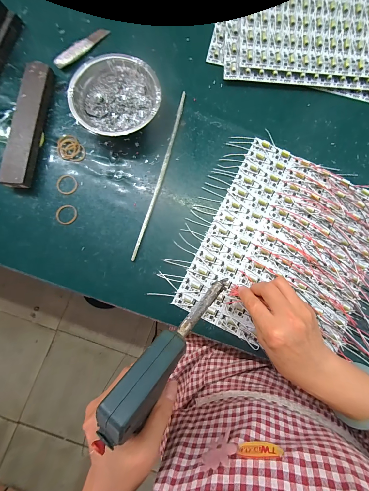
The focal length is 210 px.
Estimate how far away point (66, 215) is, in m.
0.315
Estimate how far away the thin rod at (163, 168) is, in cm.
32.8
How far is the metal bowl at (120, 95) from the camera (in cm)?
32.3
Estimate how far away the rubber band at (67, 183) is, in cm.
32.2
